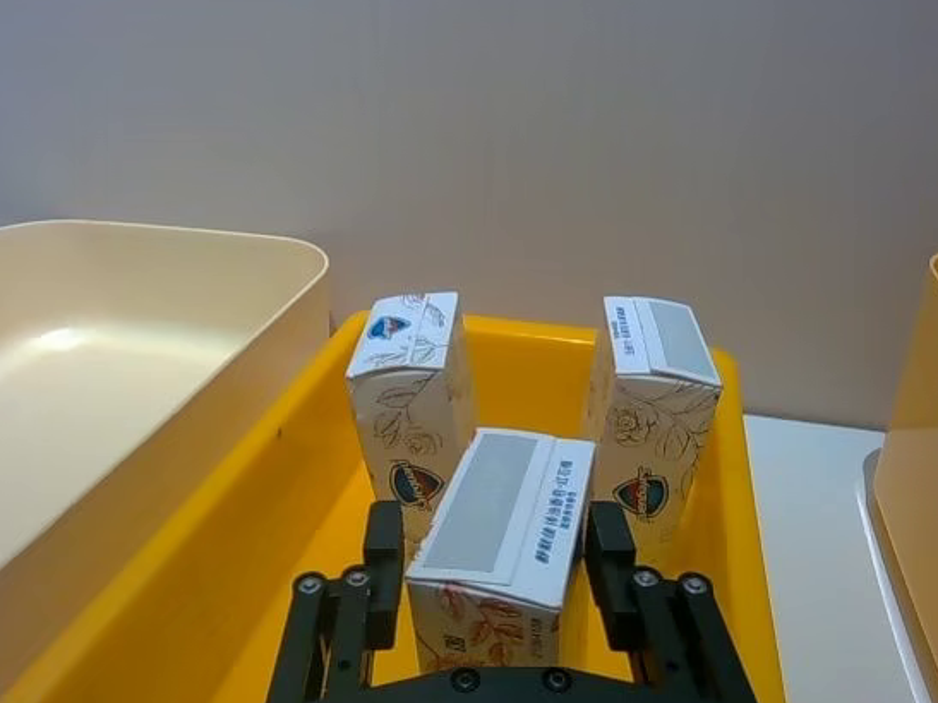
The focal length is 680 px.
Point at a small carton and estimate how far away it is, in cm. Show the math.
Location: (489, 576)
Edge pixels: (424, 542), (571, 567)
Apparent size = √((571 − 424)² + (567 − 542)²) = 149 px
Real size ≈ 3.4 cm
Distance from the camera = focal length × real size / apparent size = 680 × 3.4 / 149 = 15.5 cm
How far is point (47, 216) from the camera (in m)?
0.451
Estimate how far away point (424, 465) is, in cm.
24.1
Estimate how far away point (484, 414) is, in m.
0.338
